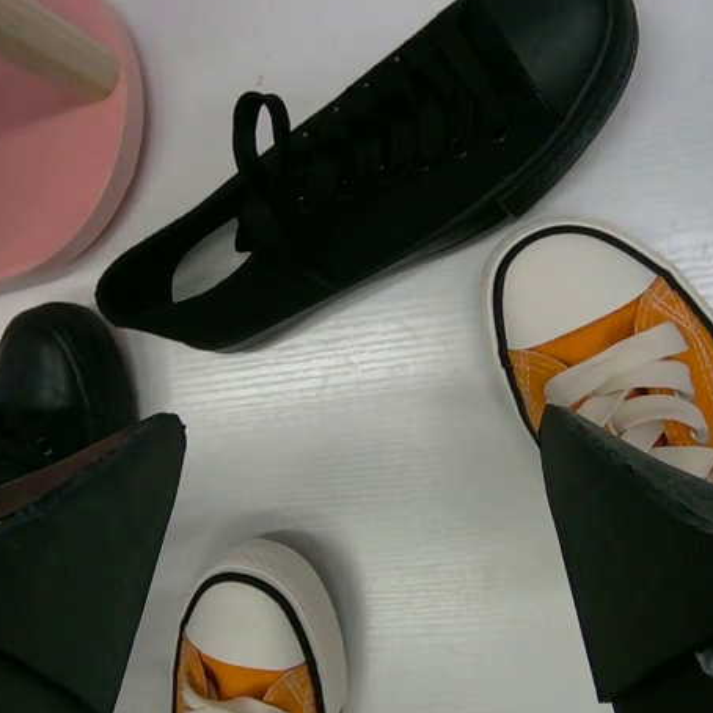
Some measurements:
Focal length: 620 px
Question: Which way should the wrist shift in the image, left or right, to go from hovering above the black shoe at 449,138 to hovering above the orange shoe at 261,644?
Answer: left

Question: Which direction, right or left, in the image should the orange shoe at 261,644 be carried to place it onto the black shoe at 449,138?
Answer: right

